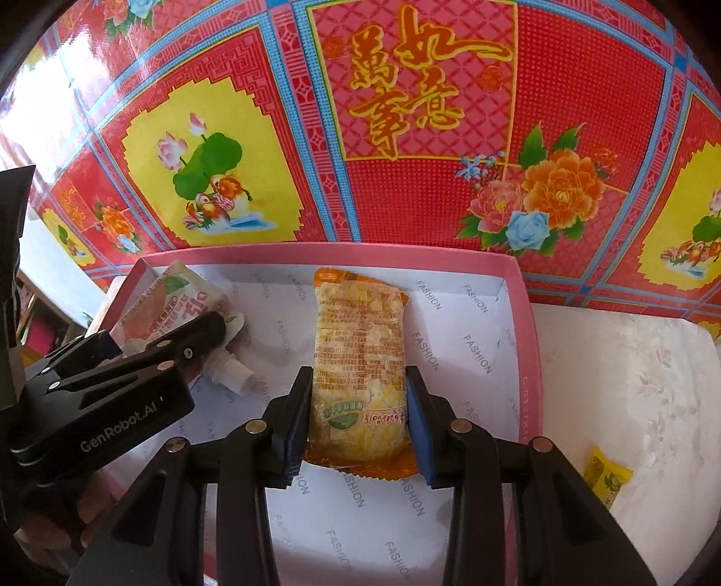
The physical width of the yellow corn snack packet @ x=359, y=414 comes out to 3.6 cm.
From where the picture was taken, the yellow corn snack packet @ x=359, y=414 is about 9.6 cm away.
